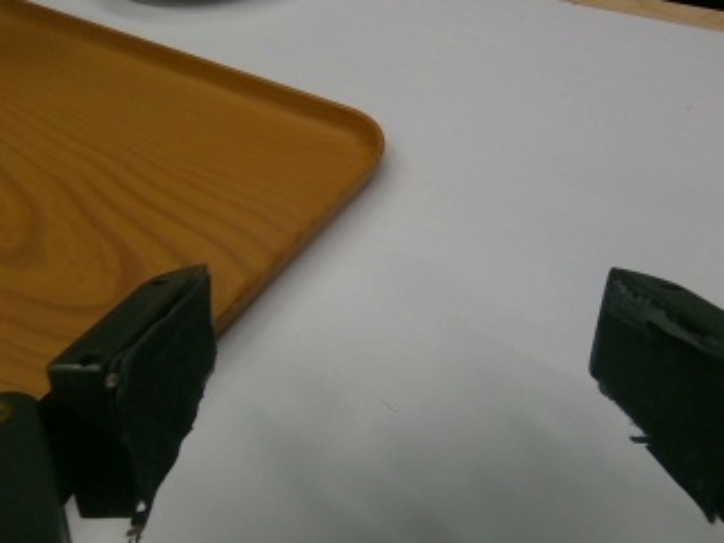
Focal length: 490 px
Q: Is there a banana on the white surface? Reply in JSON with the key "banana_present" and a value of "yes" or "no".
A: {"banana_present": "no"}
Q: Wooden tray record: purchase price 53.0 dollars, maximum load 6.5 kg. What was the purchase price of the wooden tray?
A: The wooden tray's purchase price was 53.0 dollars.
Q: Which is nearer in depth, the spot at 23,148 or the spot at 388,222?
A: the spot at 388,222
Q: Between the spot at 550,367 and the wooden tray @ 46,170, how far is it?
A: about 9.5 inches
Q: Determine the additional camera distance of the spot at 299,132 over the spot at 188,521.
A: about 4.7 inches
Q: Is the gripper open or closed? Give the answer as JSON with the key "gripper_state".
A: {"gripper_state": "open"}
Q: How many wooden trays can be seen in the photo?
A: Just one tray.
